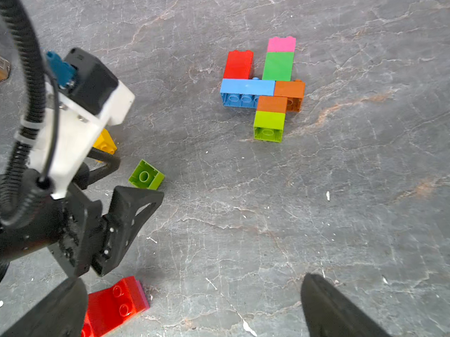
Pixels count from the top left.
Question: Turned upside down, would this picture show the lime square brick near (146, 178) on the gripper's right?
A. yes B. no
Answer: A. yes

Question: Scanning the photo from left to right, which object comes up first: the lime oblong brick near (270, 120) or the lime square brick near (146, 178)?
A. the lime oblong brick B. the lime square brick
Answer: B. the lime square brick

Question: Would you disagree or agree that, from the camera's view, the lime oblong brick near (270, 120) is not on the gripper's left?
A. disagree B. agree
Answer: B. agree

